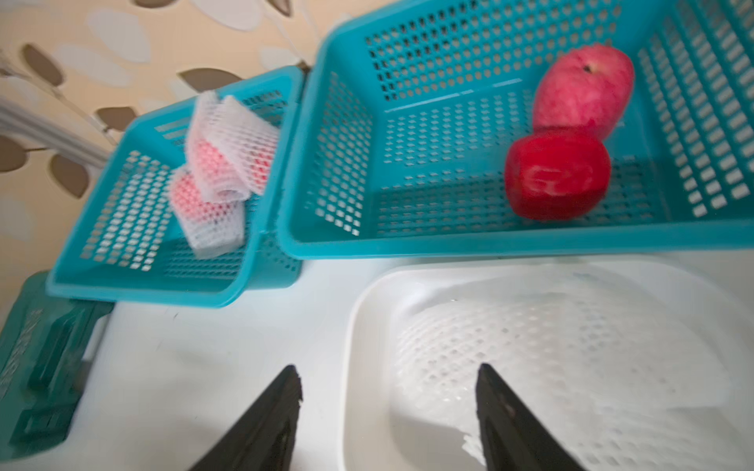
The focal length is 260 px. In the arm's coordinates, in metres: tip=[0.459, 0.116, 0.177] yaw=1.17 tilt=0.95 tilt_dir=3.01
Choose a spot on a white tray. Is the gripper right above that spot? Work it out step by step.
White tray: pixel (386, 440)
Spot straight below the gripper: (447, 371)
Gap right in the picture ≈ -0.055 m
Gap up in the picture ≈ -0.049 m
Picture right, in the arm's axes = (cos(yaw), sin(yaw)) = (cos(1.17), sin(1.17)) = (0.390, 0.921)
Picture up, in the arm's axes = (-sin(yaw), cos(yaw)) = (-0.921, 0.390)
Move = gap right · picture right + gap up · picture up = -0.055 · (0.390, 0.921) + (-0.049) · (-0.921, 0.390) = (0.024, -0.070) m
New position = tip + move = (0.459, 0.116) + (0.024, -0.070) = (0.483, 0.046) m
Distance to move = √(0.024² + (-0.070)²) = 0.074 m
Lined up (within 0.02 m)? 0.074 ≥ 0.02, so no
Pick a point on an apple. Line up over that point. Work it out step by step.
Apple: pixel (585, 89)
Spot straight below the gripper: (447, 371)
Gap right in the picture ≈ 0.135 m
Gap up in the picture ≈ 0.190 m
Picture right, in the arm's axes = (cos(yaw), sin(yaw)) = (cos(1.17), sin(1.17)) = (0.390, 0.921)
Picture up, in the arm's axes = (-sin(yaw), cos(yaw)) = (-0.921, 0.390)
Move = gap right · picture right + gap up · picture up = 0.135 · (0.390, 0.921) + 0.190 · (-0.921, 0.390) = (-0.122, 0.198) m
New position = tip + move = (0.459, 0.116) + (-0.122, 0.198) = (0.337, 0.314) m
Distance to move = √((-0.122)² + 0.198²) = 0.233 m
Lined up before moving (within 0.02 m)? 0.233 ≥ 0.02, so no
